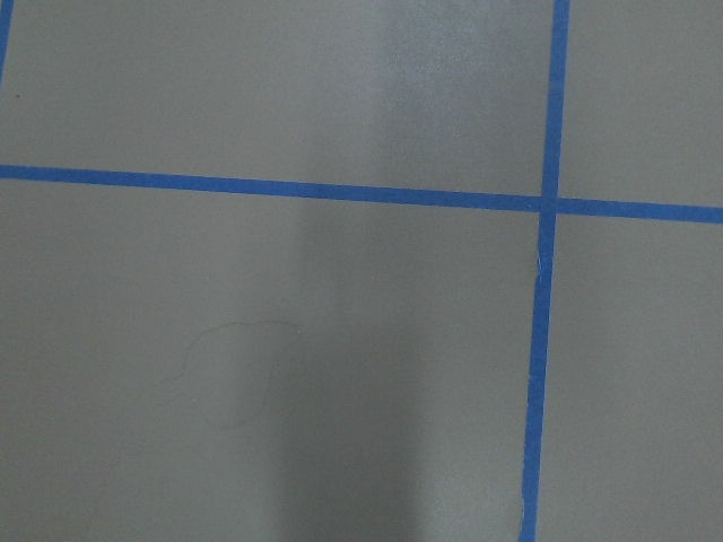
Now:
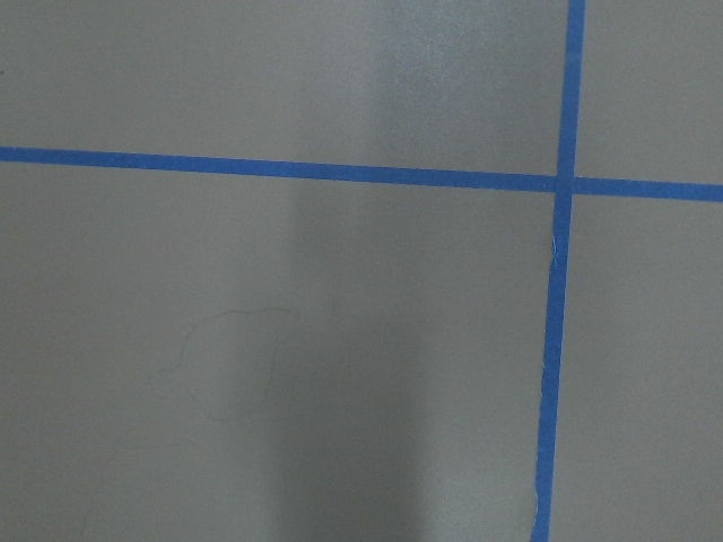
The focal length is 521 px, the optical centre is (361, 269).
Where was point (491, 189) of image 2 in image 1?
[480, 208]
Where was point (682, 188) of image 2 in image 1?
[660, 208]
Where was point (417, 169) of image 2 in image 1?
[410, 190]
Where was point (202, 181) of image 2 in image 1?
[206, 199]
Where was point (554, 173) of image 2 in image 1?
[538, 194]
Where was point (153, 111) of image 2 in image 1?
[160, 133]
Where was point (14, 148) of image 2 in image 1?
[27, 167]
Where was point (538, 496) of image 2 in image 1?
[525, 502]
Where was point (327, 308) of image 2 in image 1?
[323, 321]
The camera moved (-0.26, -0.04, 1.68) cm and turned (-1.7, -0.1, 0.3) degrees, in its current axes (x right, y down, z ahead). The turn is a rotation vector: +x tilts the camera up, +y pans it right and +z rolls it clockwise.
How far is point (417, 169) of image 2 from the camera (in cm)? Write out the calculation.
Match in image 1: (410, 190)
Lens distortion: small
Corrected for the turn = (410, 190) rotated by (1.7, 0.1, -0.3) degrees = (411, 174)
Shift in x = 411 - 417 = -6 px, too small to triangulate
Depth ≈ 31.9 cm
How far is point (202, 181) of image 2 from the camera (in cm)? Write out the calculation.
Match in image 1: (206, 199)
Lens distortion: small
Corrected for the turn = (206, 199) rotated by (1.7, 0.1, -0.3) degrees = (206, 184)
Shift in x = 206 - 202 = 4 px, too small to triangulate
Depth ≈ 33.3 cm
